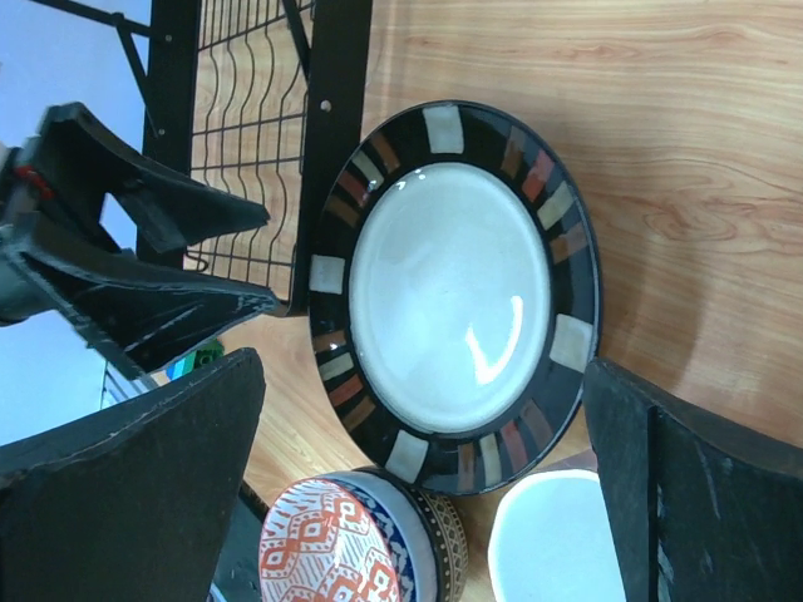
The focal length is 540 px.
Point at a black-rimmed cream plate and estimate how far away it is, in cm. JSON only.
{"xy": [453, 310], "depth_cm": 31.9}
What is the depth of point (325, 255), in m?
0.380
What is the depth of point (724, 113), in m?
0.263
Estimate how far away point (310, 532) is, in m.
0.340
